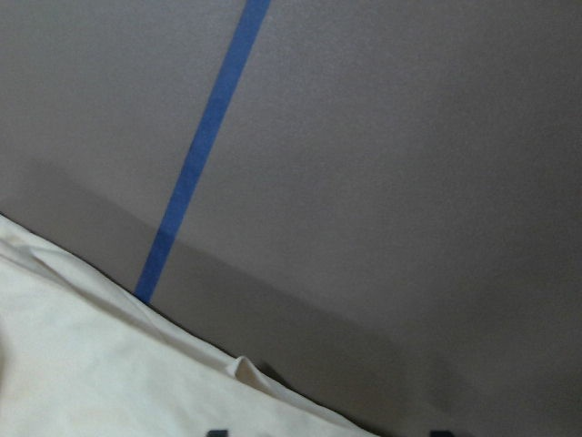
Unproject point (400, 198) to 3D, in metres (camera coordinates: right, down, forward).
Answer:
(0.040, -0.007, 0.155)

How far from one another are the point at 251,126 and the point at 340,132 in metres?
0.039

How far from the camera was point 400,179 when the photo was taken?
15.4cm

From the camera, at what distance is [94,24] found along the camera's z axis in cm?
20.3

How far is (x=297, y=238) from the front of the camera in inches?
6.74

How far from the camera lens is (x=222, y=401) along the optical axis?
0.587ft

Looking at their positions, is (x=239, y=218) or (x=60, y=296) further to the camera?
(x=60, y=296)

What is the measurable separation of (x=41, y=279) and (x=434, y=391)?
187mm

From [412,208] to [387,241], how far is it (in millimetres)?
15

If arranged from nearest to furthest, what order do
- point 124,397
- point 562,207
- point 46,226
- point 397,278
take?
point 562,207 < point 397,278 < point 124,397 < point 46,226

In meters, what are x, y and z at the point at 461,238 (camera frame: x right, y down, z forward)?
(0.060, 0.008, 0.148)

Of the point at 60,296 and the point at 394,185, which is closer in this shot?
the point at 394,185

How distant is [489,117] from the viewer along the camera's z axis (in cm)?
14.1

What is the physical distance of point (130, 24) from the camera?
7.68 inches

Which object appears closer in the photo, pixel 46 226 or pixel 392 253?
pixel 392 253

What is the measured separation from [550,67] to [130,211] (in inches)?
7.10

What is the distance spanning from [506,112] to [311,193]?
2.91 inches

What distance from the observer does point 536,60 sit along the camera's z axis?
135 millimetres

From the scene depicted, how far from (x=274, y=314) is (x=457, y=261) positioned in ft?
0.251

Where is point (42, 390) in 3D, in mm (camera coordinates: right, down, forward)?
(-136, 94, 229)

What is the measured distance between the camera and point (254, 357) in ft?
0.598

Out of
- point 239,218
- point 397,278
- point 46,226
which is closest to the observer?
point 397,278

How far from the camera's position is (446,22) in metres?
0.144
